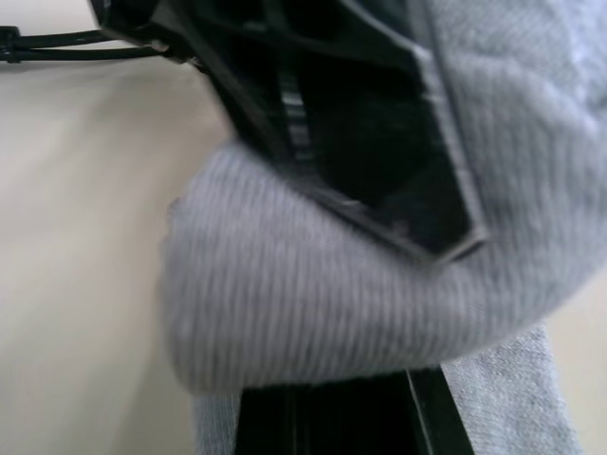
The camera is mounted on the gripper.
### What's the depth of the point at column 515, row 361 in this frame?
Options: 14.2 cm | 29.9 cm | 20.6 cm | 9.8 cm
9.8 cm

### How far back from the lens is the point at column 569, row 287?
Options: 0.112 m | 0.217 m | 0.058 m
0.058 m

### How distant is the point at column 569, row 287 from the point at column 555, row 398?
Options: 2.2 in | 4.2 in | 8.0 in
2.2 in

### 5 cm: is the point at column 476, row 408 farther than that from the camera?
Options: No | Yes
Yes

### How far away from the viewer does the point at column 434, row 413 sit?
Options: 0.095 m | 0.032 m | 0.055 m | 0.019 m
0.055 m

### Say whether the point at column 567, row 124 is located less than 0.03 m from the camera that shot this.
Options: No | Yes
No

